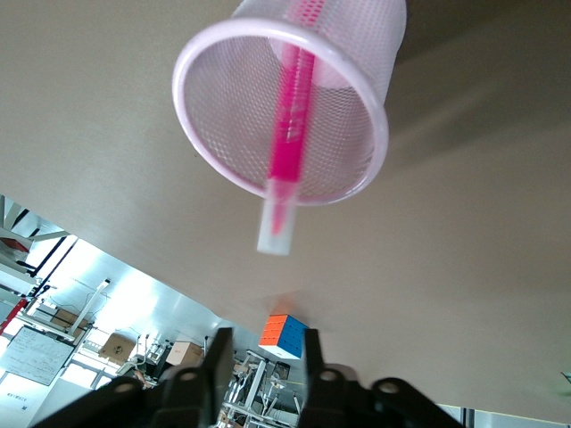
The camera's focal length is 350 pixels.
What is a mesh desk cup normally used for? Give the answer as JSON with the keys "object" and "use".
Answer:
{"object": "mesh desk cup", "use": "holding pens, pencils and other stationery"}
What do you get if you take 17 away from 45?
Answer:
28
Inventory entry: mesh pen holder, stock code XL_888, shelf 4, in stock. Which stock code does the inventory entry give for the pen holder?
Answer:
XL_888
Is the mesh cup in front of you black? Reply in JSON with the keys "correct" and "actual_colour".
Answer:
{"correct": false, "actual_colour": "pale pink"}
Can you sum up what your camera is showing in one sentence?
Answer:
A pale pink mesh cup with a bright pink pen-like item in it is on a plain beige surface, with a colourful puzzle cube near my black gripper fingers and a cluttered room beyond.
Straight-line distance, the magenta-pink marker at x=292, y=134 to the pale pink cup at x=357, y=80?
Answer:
~1.5 inches
